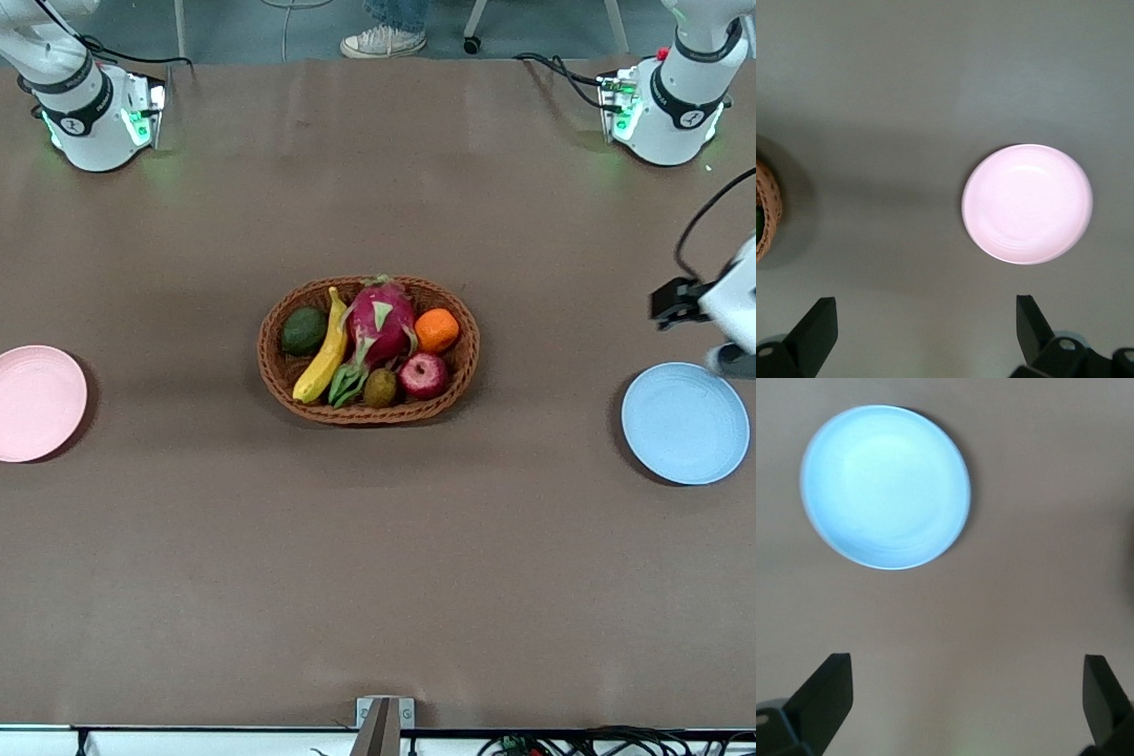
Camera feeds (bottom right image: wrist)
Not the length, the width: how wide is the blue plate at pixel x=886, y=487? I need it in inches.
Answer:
8.0
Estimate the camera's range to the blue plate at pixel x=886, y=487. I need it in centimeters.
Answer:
48.4
